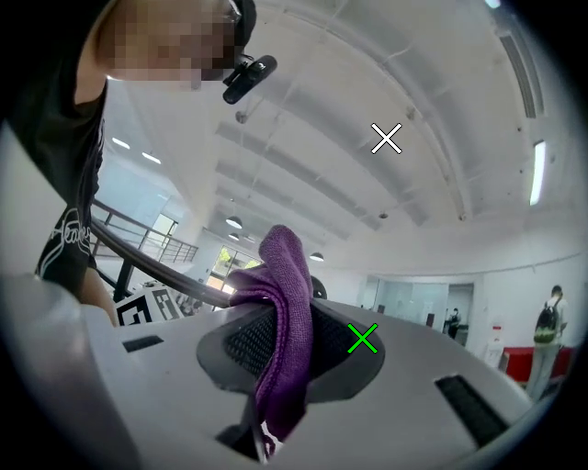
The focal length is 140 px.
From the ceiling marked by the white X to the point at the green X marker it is 3.06 m.
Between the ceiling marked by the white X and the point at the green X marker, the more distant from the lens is the ceiling marked by the white X.
